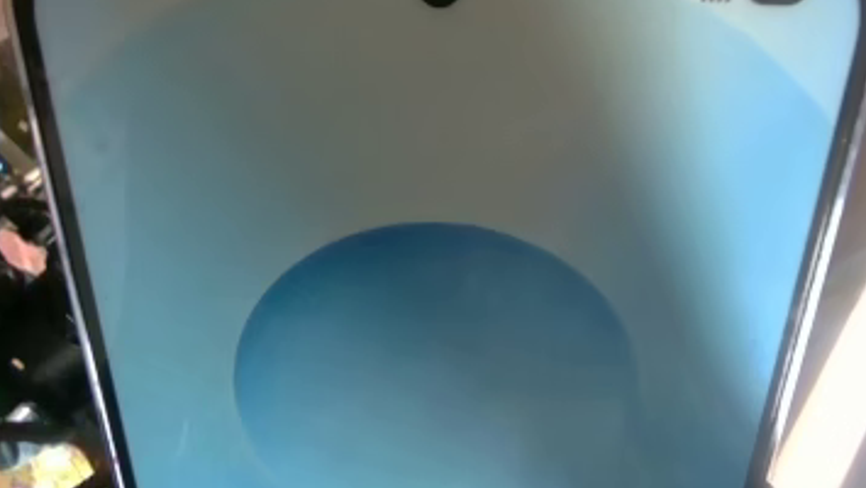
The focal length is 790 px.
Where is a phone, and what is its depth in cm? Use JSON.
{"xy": [445, 137], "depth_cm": 6.9}
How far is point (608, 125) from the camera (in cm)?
6.8
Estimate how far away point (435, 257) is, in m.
0.074
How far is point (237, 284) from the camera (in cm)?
7.6
